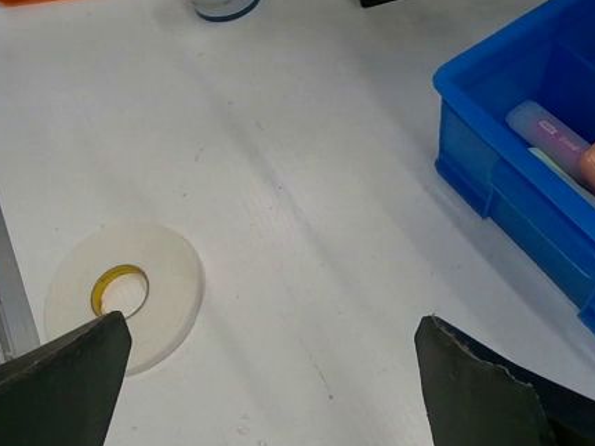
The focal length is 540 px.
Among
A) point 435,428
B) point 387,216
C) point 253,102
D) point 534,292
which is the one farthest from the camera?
point 253,102

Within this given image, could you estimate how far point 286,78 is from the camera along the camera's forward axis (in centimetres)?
44.3

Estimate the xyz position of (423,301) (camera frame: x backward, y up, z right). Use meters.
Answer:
(-0.326, -0.048, 0.076)

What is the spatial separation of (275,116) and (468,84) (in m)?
0.158

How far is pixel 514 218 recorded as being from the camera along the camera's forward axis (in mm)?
316

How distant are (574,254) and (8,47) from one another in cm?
52.8

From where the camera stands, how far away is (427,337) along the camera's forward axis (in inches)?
5.52

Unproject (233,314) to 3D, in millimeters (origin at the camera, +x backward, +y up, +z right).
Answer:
(-344, -59, -41)

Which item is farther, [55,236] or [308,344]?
[55,236]

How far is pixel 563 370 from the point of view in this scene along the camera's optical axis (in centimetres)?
29.1

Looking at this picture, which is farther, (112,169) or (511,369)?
(112,169)

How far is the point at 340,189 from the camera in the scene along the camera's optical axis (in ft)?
1.243

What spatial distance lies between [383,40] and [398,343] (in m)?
0.252

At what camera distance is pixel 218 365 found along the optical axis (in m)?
0.328

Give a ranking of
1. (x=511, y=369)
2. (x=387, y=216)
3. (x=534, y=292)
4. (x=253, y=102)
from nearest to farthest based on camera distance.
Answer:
(x=511, y=369) → (x=534, y=292) → (x=387, y=216) → (x=253, y=102)

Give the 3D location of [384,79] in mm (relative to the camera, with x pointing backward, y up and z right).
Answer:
(-424, 109, 66)

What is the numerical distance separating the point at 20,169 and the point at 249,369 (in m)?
0.269

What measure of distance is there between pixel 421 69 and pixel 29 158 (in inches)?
12.76

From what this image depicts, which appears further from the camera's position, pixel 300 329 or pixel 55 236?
pixel 55 236

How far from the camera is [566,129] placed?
0.346 m

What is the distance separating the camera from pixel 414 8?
458 millimetres

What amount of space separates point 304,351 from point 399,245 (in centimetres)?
9.2

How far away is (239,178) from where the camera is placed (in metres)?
0.399
